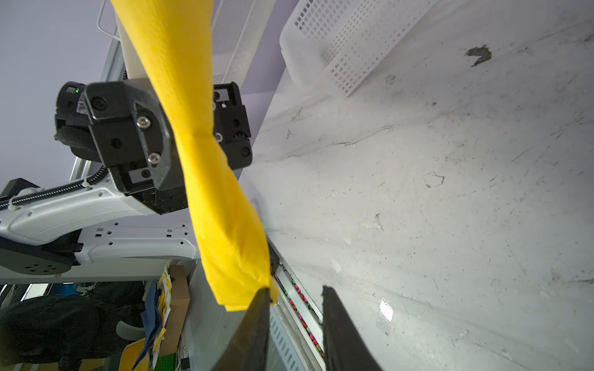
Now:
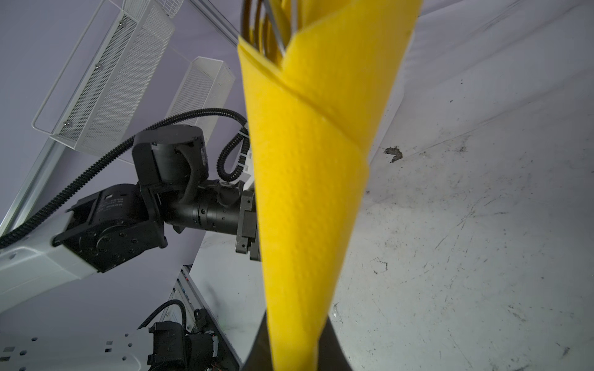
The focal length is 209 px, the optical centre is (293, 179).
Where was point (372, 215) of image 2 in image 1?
[435, 128]
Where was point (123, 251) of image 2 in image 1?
moved
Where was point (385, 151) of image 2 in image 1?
[467, 53]
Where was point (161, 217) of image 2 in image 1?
moved
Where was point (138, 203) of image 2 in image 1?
moved
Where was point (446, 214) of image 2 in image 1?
[538, 122]
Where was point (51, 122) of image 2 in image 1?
[111, 23]
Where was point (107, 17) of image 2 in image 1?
out of view
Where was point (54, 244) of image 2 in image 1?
moved
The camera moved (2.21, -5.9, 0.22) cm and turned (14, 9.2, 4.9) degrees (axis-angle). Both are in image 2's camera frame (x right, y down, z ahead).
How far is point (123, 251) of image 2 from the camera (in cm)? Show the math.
Same point in image 1: it moved, so can't triangulate
Estimated depth ≈ 22.5 cm
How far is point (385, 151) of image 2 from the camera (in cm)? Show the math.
Same point in image 1: (467, 53)
Lens distortion: small, but non-square pixels can throw off triangulation
Estimated depth ≈ 35.5 cm
